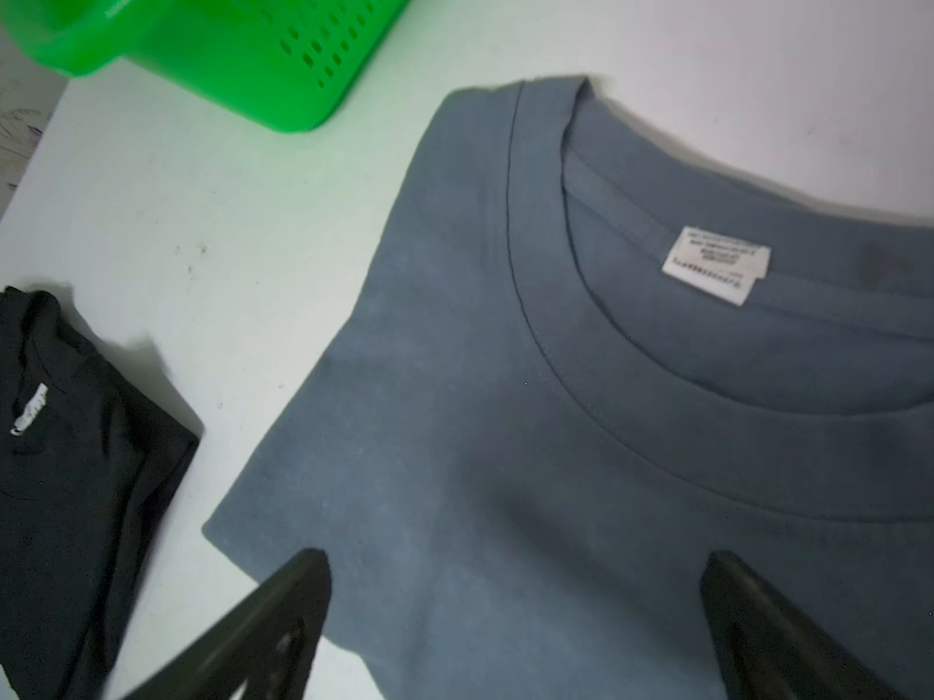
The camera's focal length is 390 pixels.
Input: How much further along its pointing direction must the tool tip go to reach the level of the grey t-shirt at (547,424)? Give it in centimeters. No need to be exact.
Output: around 5 cm
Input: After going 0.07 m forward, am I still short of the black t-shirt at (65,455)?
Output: yes
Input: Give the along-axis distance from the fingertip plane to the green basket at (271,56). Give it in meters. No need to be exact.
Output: around 0.15 m
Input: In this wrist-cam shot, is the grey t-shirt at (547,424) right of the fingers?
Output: yes
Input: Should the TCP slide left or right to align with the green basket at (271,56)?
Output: left
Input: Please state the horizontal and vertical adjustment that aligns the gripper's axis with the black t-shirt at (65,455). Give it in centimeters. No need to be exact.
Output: 26 cm to the left, then 7 cm down
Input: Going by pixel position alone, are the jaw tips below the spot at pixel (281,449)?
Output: yes
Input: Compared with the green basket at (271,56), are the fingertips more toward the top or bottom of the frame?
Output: bottom
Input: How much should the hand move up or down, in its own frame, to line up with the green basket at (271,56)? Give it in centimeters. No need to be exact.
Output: 12 cm up
